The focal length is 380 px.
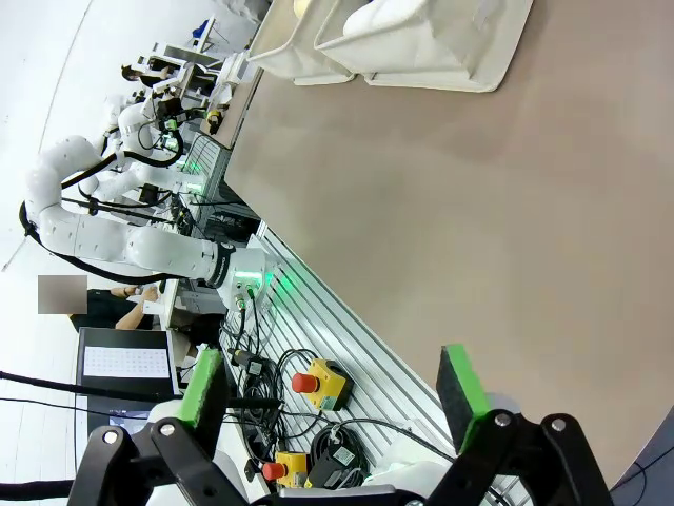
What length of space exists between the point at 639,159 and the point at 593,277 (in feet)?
0.356

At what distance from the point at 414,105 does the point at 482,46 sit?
0.481ft

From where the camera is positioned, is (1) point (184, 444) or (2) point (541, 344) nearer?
(1) point (184, 444)

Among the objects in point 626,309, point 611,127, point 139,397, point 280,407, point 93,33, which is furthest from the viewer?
point 93,33

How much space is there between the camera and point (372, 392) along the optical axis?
64.6 centimetres

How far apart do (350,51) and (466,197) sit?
24.1cm

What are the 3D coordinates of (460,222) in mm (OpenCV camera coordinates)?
(130, -40, 391)

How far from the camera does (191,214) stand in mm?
2047

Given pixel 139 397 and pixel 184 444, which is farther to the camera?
pixel 139 397

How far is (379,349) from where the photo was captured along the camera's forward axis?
66.3 cm

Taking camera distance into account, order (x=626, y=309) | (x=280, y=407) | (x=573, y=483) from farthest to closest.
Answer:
(x=280, y=407) > (x=626, y=309) > (x=573, y=483)

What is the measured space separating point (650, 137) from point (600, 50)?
110 mm

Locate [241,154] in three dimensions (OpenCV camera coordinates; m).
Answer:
(-0.275, -0.304, 1.047)

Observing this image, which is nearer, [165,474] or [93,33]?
[165,474]

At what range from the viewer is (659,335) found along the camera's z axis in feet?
0.679

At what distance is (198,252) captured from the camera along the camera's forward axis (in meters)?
0.972

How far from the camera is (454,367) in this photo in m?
0.116

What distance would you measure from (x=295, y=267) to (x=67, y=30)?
15.474ft

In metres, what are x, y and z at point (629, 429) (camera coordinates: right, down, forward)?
(0.220, 0.127, 0.208)

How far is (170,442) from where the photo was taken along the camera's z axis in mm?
82

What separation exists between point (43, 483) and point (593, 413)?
19.69 inches

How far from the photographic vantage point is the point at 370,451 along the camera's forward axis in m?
0.608

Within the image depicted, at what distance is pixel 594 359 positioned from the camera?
0.249 meters
